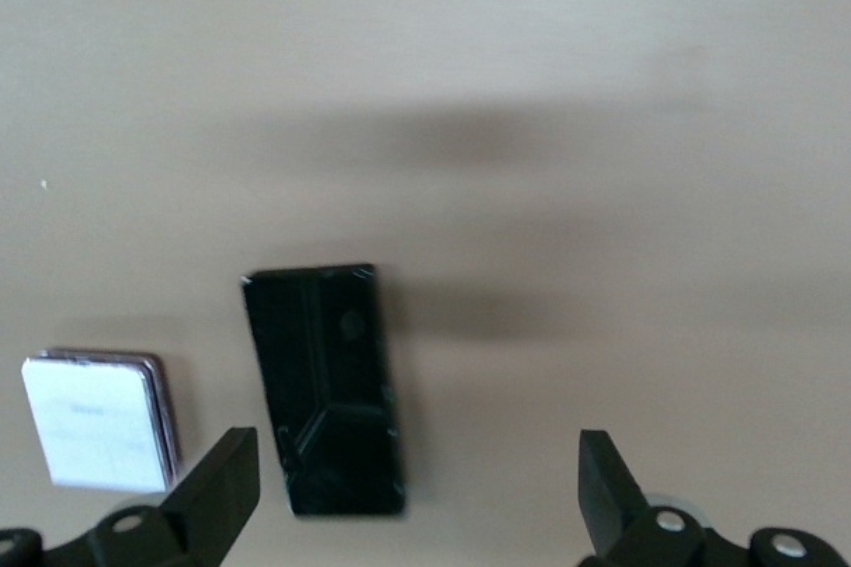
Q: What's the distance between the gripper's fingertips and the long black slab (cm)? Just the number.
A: 15.0
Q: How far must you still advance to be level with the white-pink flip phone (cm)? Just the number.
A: 15.3
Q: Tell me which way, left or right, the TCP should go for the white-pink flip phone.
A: left
